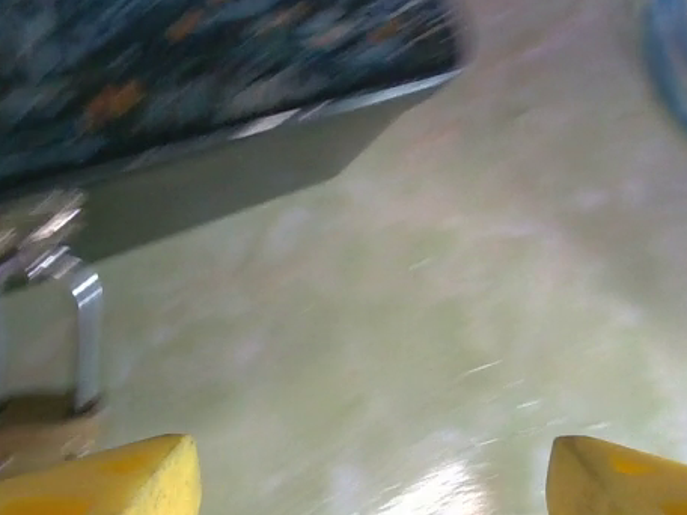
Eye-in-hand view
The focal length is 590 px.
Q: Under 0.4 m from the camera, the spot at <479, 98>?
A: Yes
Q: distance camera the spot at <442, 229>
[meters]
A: The distance between the lens and the spot at <442, 229> is 0.249 m.
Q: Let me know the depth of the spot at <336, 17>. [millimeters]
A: The distance between the lens and the spot at <336, 17> is 148 mm.
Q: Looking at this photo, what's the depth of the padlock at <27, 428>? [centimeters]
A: The padlock at <27, 428> sits 15.5 cm from the camera.
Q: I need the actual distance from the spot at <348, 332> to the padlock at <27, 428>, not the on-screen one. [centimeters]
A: Measured point to point, the spot at <348, 332> and the padlock at <27, 428> are 10.8 cm apart.
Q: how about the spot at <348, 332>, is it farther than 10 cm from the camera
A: Yes
